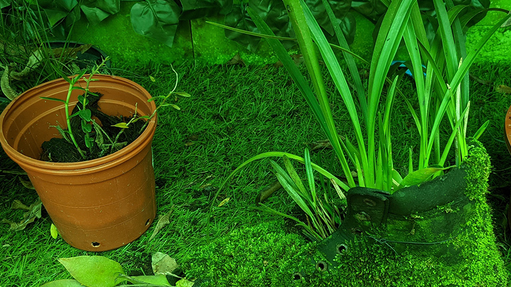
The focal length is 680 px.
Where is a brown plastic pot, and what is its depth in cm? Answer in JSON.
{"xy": [93, 183], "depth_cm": 64.8}
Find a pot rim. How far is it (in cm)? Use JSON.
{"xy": [84, 163], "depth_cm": 62.8}
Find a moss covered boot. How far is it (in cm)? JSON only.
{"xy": [356, 272], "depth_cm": 59.0}
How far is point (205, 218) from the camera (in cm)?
74.2
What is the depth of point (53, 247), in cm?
70.9
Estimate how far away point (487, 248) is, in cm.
60.2
